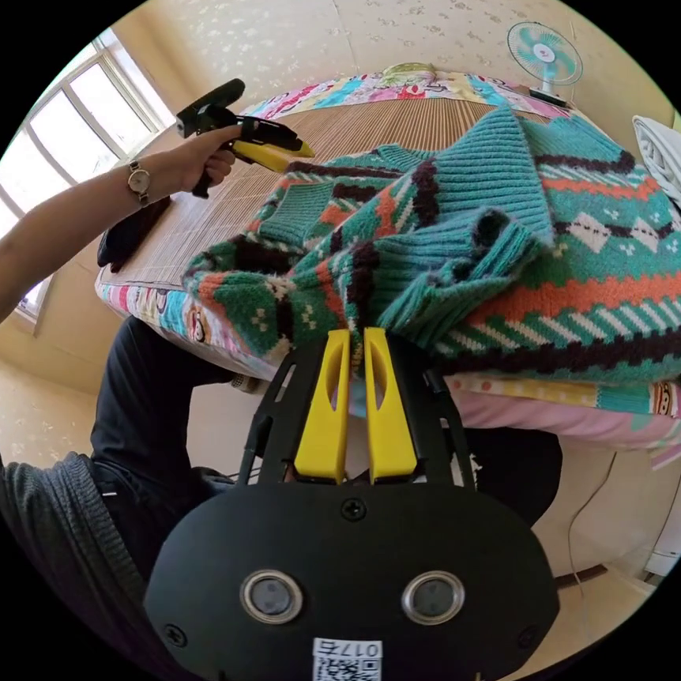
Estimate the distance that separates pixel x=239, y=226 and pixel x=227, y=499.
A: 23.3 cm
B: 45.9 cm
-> B: 45.9 cm
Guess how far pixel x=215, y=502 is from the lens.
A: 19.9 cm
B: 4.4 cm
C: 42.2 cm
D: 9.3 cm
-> B: 4.4 cm
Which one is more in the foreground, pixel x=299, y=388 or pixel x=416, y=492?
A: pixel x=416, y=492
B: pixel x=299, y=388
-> A: pixel x=416, y=492
